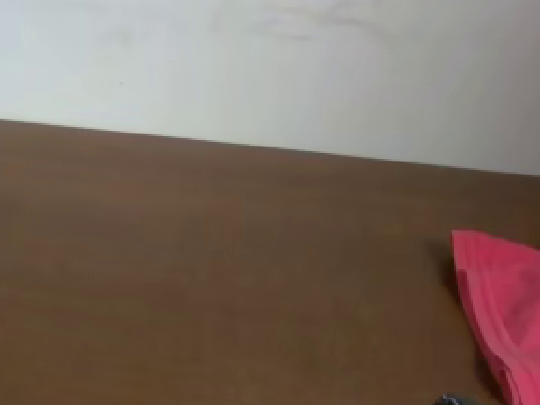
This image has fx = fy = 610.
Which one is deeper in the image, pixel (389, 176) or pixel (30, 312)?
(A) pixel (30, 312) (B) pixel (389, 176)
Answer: B
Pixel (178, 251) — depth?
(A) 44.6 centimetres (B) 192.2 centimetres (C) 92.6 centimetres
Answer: A
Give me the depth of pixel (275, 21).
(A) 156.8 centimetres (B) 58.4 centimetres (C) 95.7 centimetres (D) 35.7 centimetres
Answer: B
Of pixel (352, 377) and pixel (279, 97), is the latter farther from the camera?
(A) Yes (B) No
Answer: A
